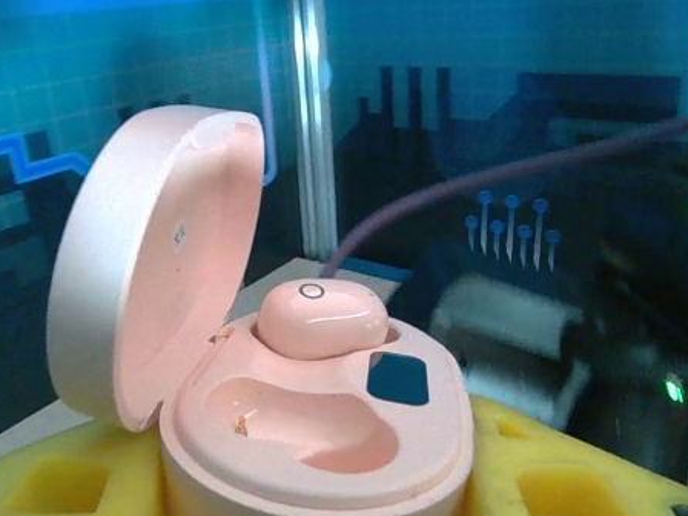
<question>Judge whether the pink charging case located at (324,473) lies more than 2 inches away from the camera. Write 1 for yes and 0 for no.</question>
<answer>1</answer>
<question>Please tell me the depth of the spot at (171,450) as seen from the camera. Report lengths in inches.</question>
<answer>That's 2.6 inches.</answer>
<question>distance from the pink charging case located at (324,473) to the spot at (525,224), in inches?</question>
<answer>Roughly 30.2 inches.</answer>
<question>quick q: the spot at (224,155) farther from cam than the spot at (470,363)? Write 1 for yes and 0 for no.</question>
<answer>0</answer>
<question>Which lies at a shorter distance from the camera: the spot at (525,224) or the spot at (636,251)?</question>
<answer>It looks like the spot at (636,251) is nearer.</answer>
